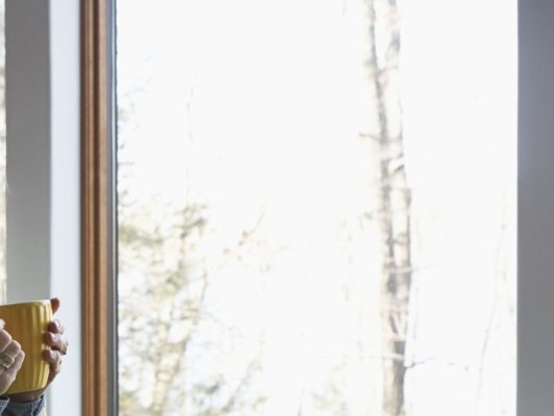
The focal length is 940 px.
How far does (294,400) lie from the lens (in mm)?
1807

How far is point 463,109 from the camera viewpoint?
167 cm

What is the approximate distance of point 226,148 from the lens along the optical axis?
1.90 meters

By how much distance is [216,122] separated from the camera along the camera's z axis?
6.28 ft

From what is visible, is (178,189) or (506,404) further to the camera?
(178,189)

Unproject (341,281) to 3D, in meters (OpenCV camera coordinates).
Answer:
(0.12, 0.14, 1.77)

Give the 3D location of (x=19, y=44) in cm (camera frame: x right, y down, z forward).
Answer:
(-56, -35, 201)

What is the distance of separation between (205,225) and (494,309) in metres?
0.60

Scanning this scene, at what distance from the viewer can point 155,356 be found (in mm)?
1976

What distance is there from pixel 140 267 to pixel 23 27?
575 mm

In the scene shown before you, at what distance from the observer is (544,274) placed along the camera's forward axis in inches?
60.0

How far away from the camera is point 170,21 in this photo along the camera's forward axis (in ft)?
6.50

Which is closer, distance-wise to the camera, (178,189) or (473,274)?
(473,274)

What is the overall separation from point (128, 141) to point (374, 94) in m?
0.58

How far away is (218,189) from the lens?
1902 millimetres

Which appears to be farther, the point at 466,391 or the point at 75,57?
the point at 75,57

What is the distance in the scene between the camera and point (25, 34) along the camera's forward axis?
200 cm

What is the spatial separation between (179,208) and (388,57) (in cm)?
53

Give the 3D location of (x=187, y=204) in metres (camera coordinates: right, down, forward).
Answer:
(-0.19, -0.01, 1.94)

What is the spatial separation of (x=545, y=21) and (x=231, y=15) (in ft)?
2.09

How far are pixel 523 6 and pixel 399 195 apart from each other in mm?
379
